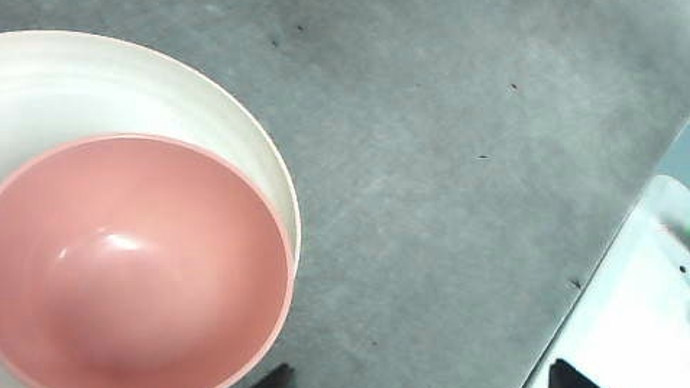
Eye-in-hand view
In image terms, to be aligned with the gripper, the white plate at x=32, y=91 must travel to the right.
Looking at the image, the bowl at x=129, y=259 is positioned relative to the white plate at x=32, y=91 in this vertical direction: down.
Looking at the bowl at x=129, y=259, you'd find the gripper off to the right in this shot.
